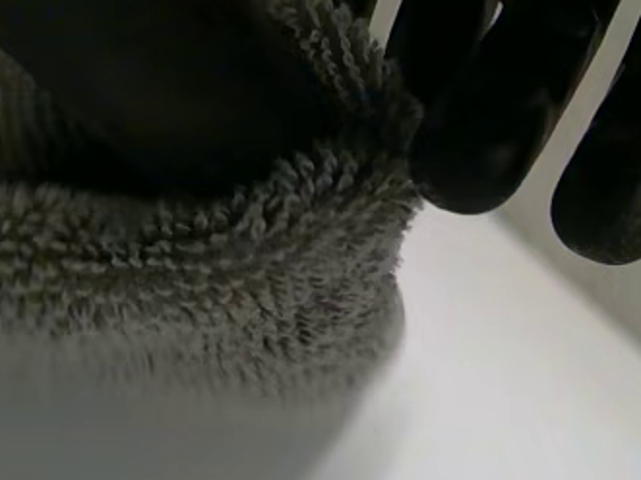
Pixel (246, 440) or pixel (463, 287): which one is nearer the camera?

pixel (246, 440)

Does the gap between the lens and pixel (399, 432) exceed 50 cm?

no

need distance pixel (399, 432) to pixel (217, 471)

8.8 cm

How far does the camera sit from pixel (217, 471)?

20.4 cm

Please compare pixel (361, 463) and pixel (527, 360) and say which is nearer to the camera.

pixel (361, 463)

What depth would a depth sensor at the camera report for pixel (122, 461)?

18.7 cm

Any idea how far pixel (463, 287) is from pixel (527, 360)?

5.5 cm

